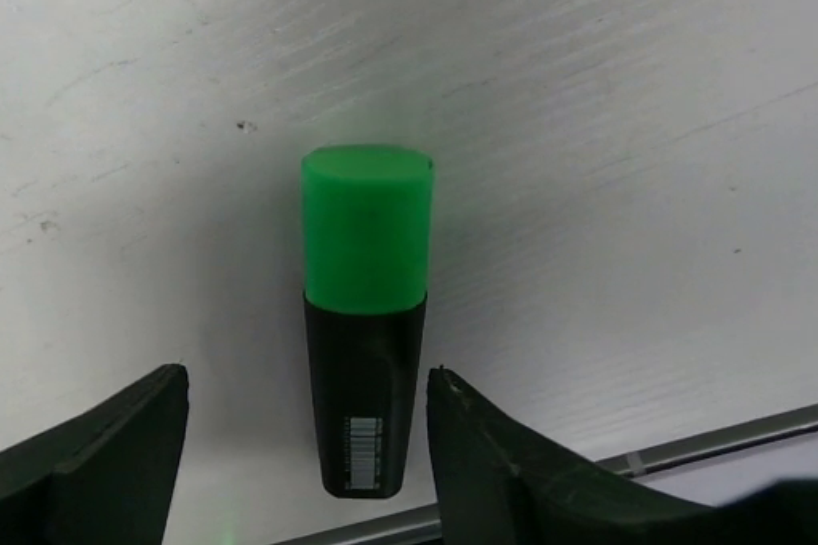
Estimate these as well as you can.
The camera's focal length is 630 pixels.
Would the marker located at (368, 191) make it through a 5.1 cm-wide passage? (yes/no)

yes

